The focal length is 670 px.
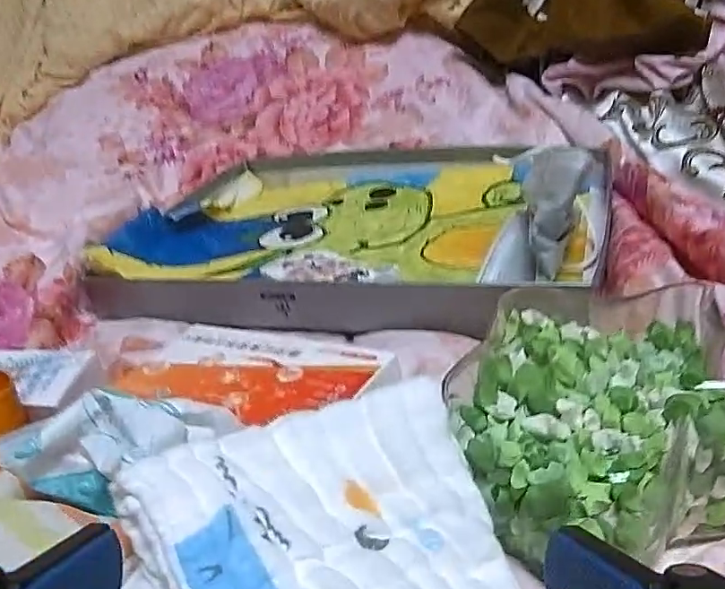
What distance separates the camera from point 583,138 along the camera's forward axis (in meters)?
0.582

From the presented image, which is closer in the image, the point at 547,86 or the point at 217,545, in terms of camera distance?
the point at 217,545

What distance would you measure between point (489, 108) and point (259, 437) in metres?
0.596

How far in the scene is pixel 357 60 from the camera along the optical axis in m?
0.818

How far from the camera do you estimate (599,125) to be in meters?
0.573

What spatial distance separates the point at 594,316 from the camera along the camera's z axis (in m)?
0.290

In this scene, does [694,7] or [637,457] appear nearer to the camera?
[637,457]

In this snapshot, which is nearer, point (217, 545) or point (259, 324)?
point (217, 545)

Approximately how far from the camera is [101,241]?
493 mm

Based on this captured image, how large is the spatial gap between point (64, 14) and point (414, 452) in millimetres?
935

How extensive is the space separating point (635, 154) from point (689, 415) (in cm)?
36.3

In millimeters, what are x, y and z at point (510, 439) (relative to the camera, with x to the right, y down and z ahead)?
(56, 54, 241)

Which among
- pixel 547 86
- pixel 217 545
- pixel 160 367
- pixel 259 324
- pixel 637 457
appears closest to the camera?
pixel 217 545

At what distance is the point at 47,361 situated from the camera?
0.350m

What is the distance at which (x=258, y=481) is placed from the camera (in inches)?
7.28

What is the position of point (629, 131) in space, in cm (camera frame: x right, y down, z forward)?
(25.2, -15.9, 58.3)

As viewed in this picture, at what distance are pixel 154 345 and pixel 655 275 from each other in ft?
0.989

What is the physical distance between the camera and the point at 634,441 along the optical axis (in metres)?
0.220

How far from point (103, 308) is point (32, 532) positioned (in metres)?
0.285

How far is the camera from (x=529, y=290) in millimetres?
305

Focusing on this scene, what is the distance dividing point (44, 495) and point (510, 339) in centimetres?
20.5

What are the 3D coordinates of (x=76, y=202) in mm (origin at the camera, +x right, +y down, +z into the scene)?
(-301, -104, 658)

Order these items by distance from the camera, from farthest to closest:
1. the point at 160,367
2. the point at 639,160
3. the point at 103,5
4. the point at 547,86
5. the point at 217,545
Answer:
the point at 103,5, the point at 547,86, the point at 639,160, the point at 160,367, the point at 217,545
